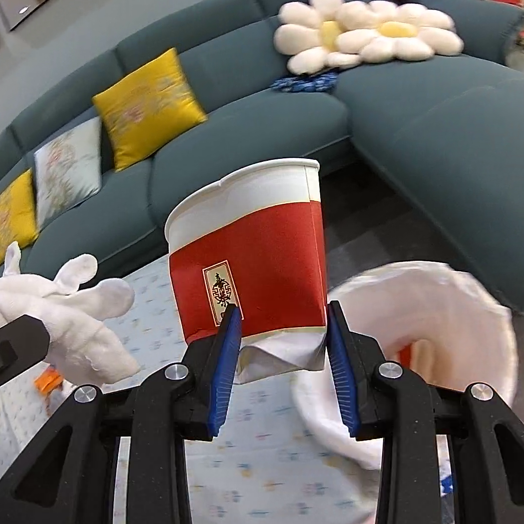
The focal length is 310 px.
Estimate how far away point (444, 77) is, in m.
0.80
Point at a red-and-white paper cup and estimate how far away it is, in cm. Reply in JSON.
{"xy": [247, 238], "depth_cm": 12.5}
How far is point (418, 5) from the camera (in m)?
1.04
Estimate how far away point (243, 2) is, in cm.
115.4
